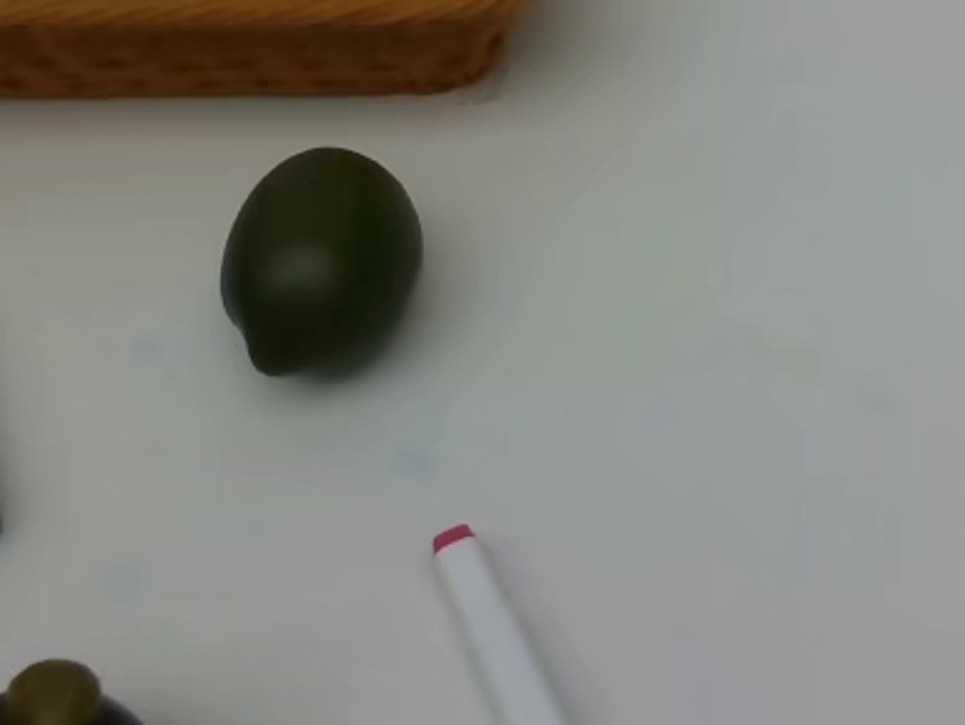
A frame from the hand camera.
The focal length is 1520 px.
- jaw tips to the lime forward along the approach axis: 0.303 m
- jaw tips to the tan basket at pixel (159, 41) forward along the approach axis: 0.416 m
- L/R of the lime w.r.t. gripper: Left
- the tan basket lateral displacement from the gripper axis: 0.112 m left
